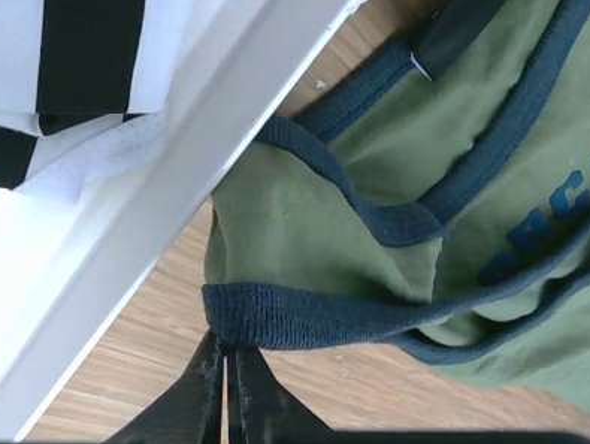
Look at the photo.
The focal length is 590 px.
Find the distance between point column 480, row 138 and point column 93, row 76. Give it in m. Roughly is fine. Digits only. Answer: 0.17
Tell me how far it is between point column 447, row 222 and point column 57, row 361. Give it in m. Roughly is fine. Digits only. Answer: 0.17
What's the depth to point column 447, row 222, in m? Roughly is fine. Digits only. Answer: 0.26
I'm trying to figure out if point column 93, row 76 or point column 496, row 71 is closer to the camera. Which? Answer: point column 93, row 76
Give an estimate of the distance between point column 496, row 71 and point column 257, row 392. Give it in m. Roughly is fine. Digits only. Answer: 0.18
How far away does point column 480, row 138 sit from the point where this was shot, in m? Roughly is fine. Digits only. Answer: 0.25
quick q: point column 103, row 14 under 0.2 m from the cam? Yes or no? Answer: Yes.
